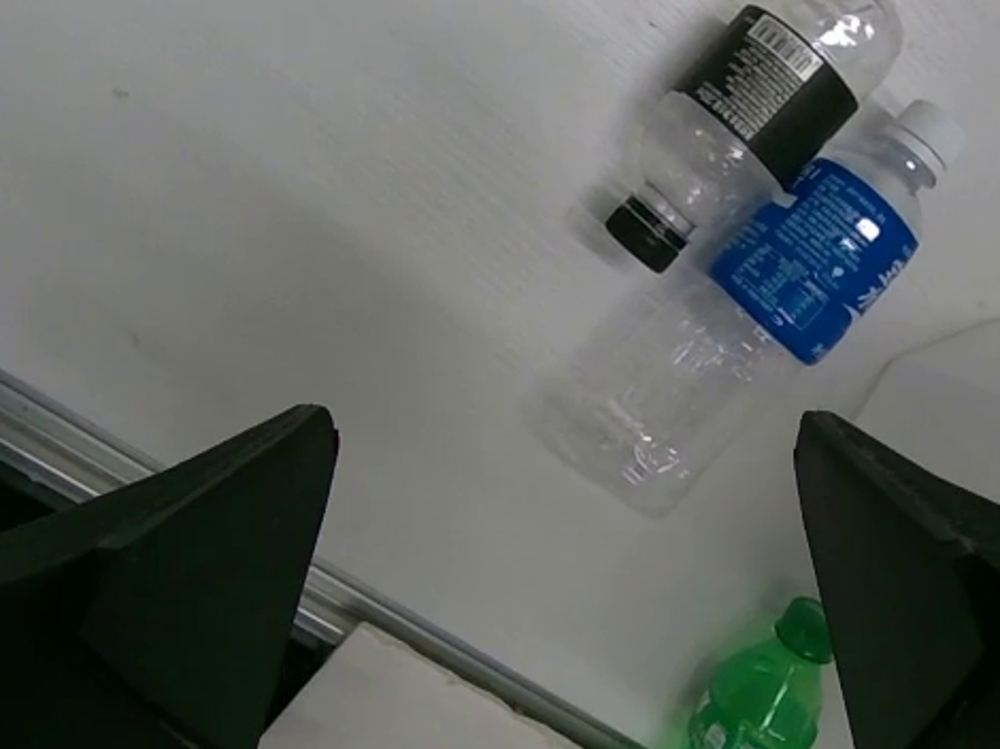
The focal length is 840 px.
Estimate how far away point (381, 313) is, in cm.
37.8
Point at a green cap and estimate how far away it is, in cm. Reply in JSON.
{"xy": [803, 628], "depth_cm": 42.3}
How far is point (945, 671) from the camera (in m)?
0.086
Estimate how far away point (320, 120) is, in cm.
34.8
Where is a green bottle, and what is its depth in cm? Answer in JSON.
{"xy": [756, 724], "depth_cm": 41.7}
